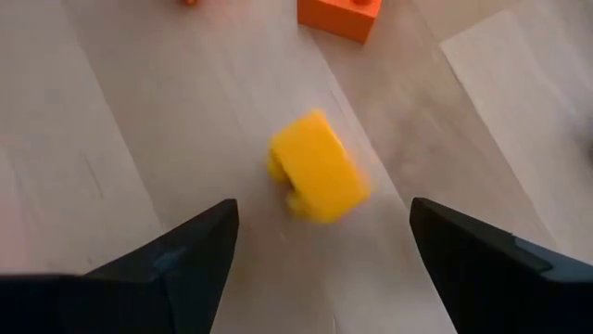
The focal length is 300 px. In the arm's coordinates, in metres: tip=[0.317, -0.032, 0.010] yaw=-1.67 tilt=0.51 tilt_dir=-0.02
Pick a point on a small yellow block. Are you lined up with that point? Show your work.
Small yellow block: at (309, 159)
Going straight down, the gripper lands at: (325, 218)
Gap right in the picture ≈ -0.005 m
Gap up in the picture ≈ 0.020 m
Picture right, in the arm's axes = (cos(yaw), sin(yaw)) = (cos(-1.67), sin(-1.67)) = (-0.099, -0.995)
Picture up, in the arm's axes = (-sin(yaw), cos(yaw)) = (0.995, -0.099)
Move = gap right × picture right + gap up × picture up = -0.005 × (-0.099, -0.995) + 0.020 × (0.995, -0.099) = (0.020, 0.003) m
New position = tip + move = (0.317, -0.032) + (0.020, 0.003) = (0.337, -0.029) m
Distance to move = √(0.020² + 0.003²) = 0.02022 m
Lined up (within 0.02 m)? 0.02022 ≥ 0.02, so no
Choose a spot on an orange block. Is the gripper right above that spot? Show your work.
Orange block: at (345, 18)
Going straight down, the gripper lands at: (325, 218)
Gap right in the picture ≈ 0.009 m
Gap up in the picture ≈ 0.079 m
Picture right, in the arm's axes = (cos(yaw), sin(yaw)) = (cos(-1.67), sin(-1.67)) = (-0.099, -0.995)
Picture up, in the arm's axes = (-sin(yaw), cos(yaw)) = (0.995, -0.099)
Move = gap right × picture right + gap up × picture up = 0.009 × (-0.099, -0.995) + 0.079 × (0.995, -0.099) = (0.078, -0.017) m
New position = tip + move = (0.317, -0.032) + (0.078, -0.017) = (0.395, -0.049) m
Distance to move = √(0.078² + (-0.017)²) = 0.080 m
Lined up (within 0.02 m)? 0.080 ≥ 0.02, so no
